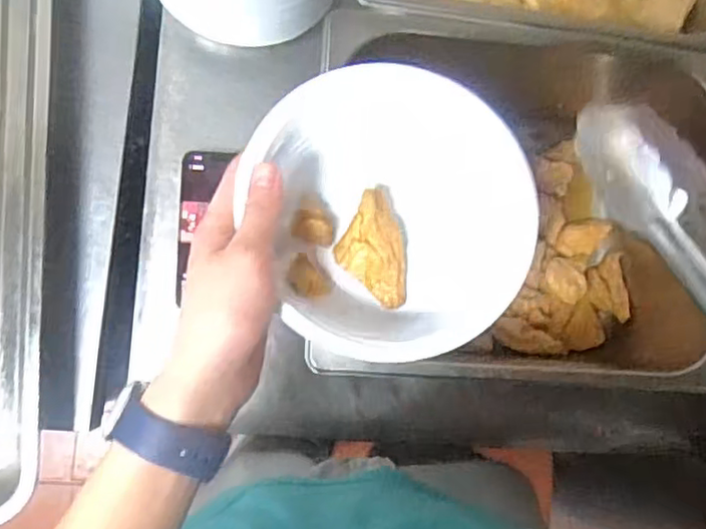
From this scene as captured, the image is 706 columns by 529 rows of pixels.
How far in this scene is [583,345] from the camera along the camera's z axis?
62.0cm

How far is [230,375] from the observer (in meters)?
0.34

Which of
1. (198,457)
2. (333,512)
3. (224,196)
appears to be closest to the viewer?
(198,457)

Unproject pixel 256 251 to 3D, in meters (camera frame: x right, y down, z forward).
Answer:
(-0.049, -0.006, 0.339)

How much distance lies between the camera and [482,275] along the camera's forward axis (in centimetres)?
40.1

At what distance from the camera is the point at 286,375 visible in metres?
0.58

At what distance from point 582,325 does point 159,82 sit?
44.9 cm

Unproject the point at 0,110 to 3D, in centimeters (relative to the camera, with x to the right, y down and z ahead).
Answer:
(-31.4, -13.7, 59.1)

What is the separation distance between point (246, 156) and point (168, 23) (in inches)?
11.91

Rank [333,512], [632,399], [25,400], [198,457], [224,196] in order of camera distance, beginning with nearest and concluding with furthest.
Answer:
1. [198,457]
2. [224,196]
3. [333,512]
4. [25,400]
5. [632,399]

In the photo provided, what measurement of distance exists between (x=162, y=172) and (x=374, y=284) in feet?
0.92

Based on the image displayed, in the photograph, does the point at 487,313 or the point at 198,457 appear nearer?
the point at 198,457

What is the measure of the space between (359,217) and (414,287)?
0.185 ft

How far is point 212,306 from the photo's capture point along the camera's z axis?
1.087ft

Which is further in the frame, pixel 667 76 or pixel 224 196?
pixel 667 76

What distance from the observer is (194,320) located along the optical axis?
0.33 metres

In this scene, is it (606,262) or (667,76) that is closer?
(667,76)

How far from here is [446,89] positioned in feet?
1.34

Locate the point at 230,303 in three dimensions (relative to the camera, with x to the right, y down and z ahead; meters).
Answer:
(-0.061, 0.019, 0.330)

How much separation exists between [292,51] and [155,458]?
42.5cm

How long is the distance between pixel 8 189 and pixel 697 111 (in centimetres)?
57.9

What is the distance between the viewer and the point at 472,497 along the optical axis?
0.49m

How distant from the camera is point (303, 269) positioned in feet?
1.37
